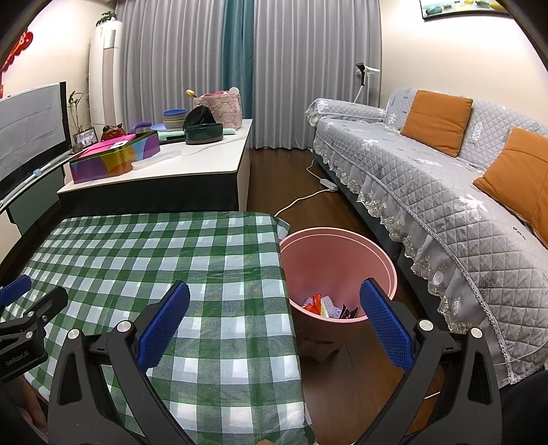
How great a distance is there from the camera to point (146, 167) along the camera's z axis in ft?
1.497

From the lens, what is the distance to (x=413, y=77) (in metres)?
1.165

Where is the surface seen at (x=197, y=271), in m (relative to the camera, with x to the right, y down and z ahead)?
(-0.122, 0.075, 0.315)

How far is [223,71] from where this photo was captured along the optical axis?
164.5cm

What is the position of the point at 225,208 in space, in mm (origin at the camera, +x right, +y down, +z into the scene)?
(-108, -36, 461)

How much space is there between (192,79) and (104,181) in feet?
6.356

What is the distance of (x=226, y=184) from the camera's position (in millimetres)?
427

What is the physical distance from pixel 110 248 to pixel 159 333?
402mm

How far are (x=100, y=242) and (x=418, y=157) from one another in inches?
39.79

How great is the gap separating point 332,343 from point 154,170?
1.803ft

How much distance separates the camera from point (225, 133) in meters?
0.786

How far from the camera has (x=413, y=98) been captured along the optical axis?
1.153 meters

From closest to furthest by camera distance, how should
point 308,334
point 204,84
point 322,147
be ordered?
point 308,334 < point 322,147 < point 204,84

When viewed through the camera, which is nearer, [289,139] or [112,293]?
[112,293]

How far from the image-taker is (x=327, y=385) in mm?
400

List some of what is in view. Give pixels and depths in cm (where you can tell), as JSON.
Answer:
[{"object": "grey quilted sofa", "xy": [445, 191], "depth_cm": 41.2}, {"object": "green-checked table", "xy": [154, 253], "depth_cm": 34.4}, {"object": "pink trash bin", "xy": [337, 253], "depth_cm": 49.2}, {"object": "cable", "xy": [301, 198]}]

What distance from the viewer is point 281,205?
1145 millimetres

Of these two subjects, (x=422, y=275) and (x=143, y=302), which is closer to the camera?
(x=143, y=302)
